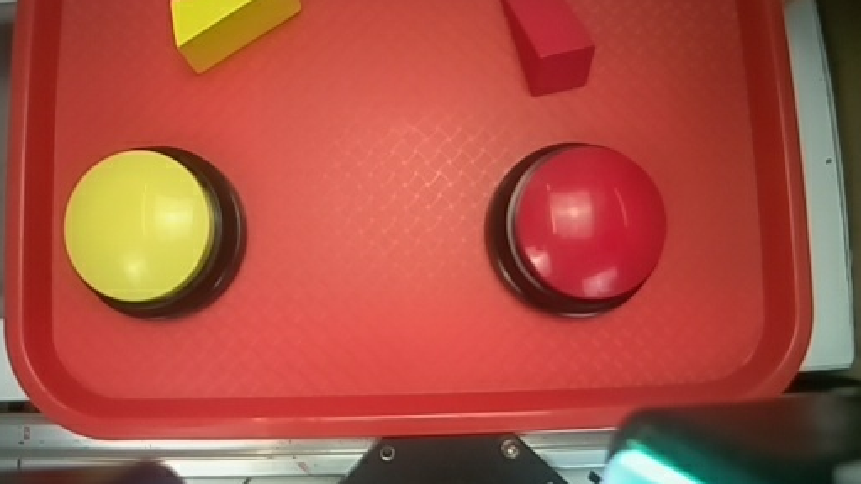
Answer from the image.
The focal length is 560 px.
Prompt: Does the width of the red-domed button at (586, 224) exceed 200 mm?
A. No
B. Yes
Response: A

Prompt: Could you estimate how far the small yellow wedge block at (237, 21) is from the camera?
A. 484 mm
B. 270 mm
C. 867 mm
Response: B

Prompt: Estimate the real-world distance between the small yellow wedge block at (237, 21) and the red tray at (385, 373).
A. 191 mm
B. 119 mm
Response: A

Prompt: Depth to the red wedge block at (547, 34), please.
A. 123 mm
B. 269 mm
Response: B

